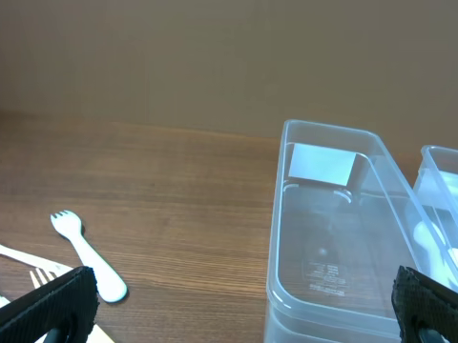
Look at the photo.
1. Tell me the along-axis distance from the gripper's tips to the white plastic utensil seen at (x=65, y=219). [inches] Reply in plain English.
Ignoring sideways offset, the white plastic utensil seen at (x=65, y=219) is ahead of the fingertips along the approach axis by 8.7 in.
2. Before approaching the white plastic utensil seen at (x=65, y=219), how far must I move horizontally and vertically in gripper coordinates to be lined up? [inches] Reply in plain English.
Aligning the claw with the white plastic utensil seen at (x=65, y=219) in the gripper's frame takes 8.2 in left and 5.1 in down.
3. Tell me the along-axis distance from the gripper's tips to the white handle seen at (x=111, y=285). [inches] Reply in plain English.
Ignoring sideways offset, the white handle seen at (x=111, y=285) is ahead of the fingertips along the approach axis by 5.4 in.
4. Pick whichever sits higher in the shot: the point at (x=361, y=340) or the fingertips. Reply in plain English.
The fingertips are higher in the shot.
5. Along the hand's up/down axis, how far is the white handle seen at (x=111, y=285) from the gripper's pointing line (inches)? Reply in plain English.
The tool-frame vertical offset from the gripper line to the white handle seen at (x=111, y=285) comes out to 5.7 in down.
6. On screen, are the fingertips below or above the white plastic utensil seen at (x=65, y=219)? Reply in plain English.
In the image, the fingertips are below the white plastic utensil seen at (x=65, y=219).
